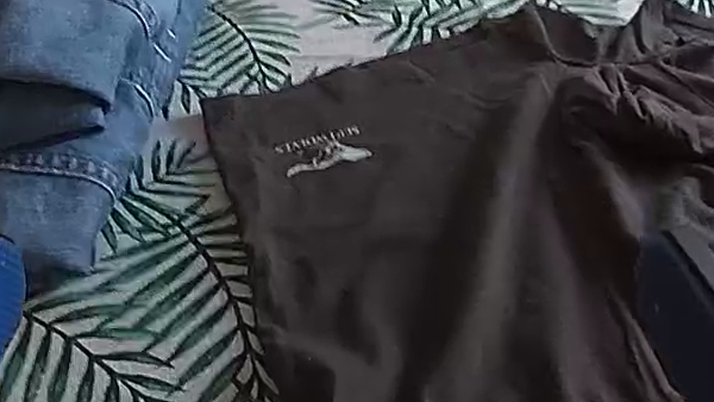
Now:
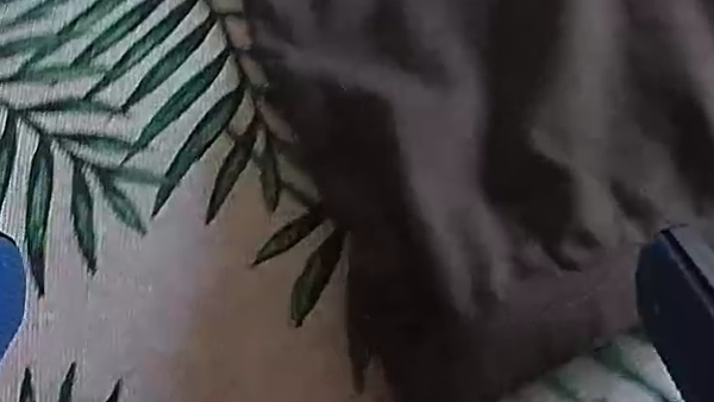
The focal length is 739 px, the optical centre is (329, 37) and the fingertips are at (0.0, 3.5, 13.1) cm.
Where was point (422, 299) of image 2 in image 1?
out of view
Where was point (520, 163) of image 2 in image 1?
out of view
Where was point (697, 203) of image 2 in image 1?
out of view
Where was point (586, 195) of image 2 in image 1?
out of view
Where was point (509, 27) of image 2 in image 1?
[427, 314]
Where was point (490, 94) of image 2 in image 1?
[403, 364]
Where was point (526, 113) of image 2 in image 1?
[424, 378]
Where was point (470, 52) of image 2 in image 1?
[396, 334]
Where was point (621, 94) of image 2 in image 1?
[497, 362]
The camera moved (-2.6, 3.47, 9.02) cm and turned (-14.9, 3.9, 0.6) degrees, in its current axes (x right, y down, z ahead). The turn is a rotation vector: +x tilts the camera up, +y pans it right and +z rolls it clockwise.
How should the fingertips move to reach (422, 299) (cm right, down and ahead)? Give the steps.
Match in image 1: out of view, so can't triangulate
Estimated depth ~ 12.3 cm
Right of the camera ~ 1.6 cm
Down from the camera ~ 4.6 cm
From the fingertips = (right, down, depth) - fingertips = (1.6, 4.6, 12.3) - (0.0, 3.5, 13.1) = (1.6, 1.1, -0.8) cm
Between the fingers? yes
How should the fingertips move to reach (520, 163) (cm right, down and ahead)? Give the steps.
Match in image 1: out of view, so can't triangulate
Estimated depth ~ 14.5 cm
Right of the camera ~ 3.9 cm
Down from the camera ~ 2.6 cm
From the fingertips = (right, down, depth) - fingertips = (3.9, 2.6, 14.5) - (0.0, 3.5, 13.1) = (3.9, -0.9, 1.4) cm
Between the fingers? no
